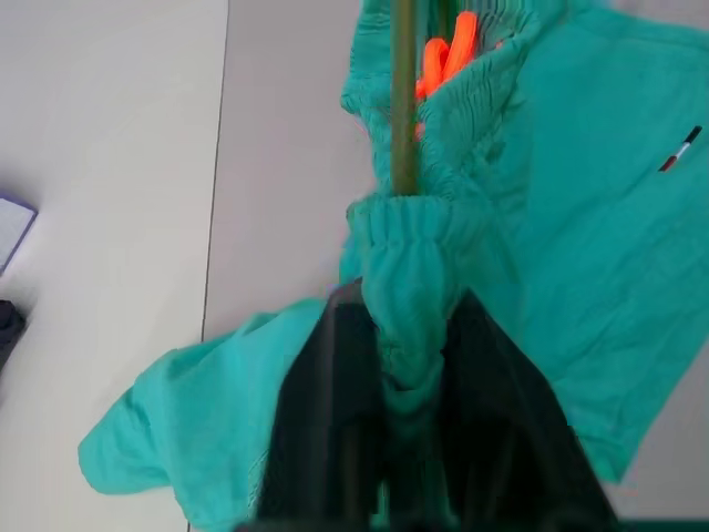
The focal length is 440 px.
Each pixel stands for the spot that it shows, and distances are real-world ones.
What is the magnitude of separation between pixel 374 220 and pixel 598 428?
19.8cm

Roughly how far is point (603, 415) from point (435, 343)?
7.38 inches

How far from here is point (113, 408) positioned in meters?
0.27

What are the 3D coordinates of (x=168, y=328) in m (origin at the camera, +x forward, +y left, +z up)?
(0.309, 0.131, -0.042)

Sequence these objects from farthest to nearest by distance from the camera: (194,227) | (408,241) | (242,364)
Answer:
(194,227)
(242,364)
(408,241)

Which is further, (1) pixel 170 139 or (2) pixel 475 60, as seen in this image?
(1) pixel 170 139

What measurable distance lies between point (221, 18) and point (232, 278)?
254 mm

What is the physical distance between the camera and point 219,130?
349 millimetres

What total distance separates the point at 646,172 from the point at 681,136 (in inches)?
1.06

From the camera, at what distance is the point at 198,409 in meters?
0.24

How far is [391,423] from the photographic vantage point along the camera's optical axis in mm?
63

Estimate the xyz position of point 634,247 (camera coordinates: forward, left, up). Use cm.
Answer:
(22.3, -14.5, 1.2)

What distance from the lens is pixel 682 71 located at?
23.6 centimetres

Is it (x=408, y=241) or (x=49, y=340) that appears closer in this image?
(x=408, y=241)

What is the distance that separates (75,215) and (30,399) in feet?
0.51

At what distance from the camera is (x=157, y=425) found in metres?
0.24

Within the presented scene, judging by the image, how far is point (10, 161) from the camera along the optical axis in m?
0.44

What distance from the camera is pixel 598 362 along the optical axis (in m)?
0.21

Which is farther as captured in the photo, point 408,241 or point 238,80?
point 238,80

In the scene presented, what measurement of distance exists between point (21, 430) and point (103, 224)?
0.556 ft

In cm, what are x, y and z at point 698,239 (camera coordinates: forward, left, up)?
(21.6, -17.3, 1.5)

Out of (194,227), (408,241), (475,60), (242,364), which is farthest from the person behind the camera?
(194,227)

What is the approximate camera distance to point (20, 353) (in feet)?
1.16
